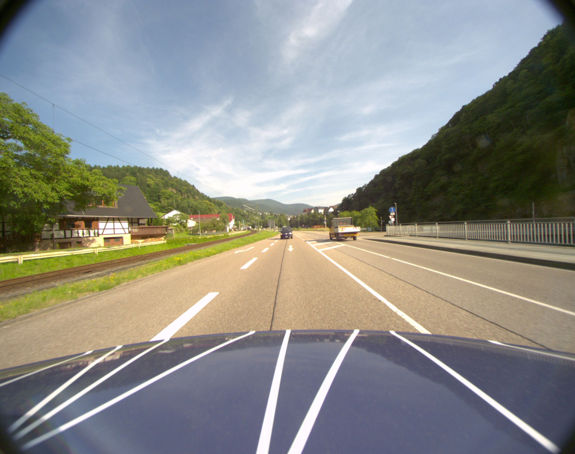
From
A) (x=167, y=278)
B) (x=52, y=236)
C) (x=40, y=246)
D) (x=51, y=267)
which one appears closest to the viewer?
(x=167, y=278)

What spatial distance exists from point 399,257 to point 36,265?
62.3 ft

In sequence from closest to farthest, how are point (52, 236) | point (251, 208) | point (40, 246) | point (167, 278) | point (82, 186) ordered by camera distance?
point (167, 278), point (82, 186), point (40, 246), point (52, 236), point (251, 208)

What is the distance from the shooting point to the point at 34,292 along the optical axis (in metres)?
6.04

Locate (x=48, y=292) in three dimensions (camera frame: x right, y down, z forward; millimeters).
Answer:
(-6703, 1766, 5633)

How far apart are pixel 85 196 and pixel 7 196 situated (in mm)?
4850

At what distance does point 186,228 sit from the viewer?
79.0m

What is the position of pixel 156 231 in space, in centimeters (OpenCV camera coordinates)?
(-2067, 31, 3163)

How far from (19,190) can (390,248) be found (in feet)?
83.9

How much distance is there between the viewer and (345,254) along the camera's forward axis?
38.8 ft

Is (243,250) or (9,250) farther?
(9,250)

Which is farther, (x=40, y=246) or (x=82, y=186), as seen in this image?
(x=40, y=246)

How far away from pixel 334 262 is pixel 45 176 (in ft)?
90.5

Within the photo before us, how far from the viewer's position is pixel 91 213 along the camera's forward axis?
977 inches

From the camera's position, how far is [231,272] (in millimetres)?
8156

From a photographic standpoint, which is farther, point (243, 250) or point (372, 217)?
point (372, 217)

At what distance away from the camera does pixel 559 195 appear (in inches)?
2303

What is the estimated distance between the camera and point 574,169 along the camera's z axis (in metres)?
56.3

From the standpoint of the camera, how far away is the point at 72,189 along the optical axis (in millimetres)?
17430

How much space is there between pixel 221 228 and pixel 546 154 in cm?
11238

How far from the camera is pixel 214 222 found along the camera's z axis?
7260cm

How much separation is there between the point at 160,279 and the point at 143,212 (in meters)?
28.9

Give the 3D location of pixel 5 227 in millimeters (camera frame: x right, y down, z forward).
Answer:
(-27399, -136, 19558)
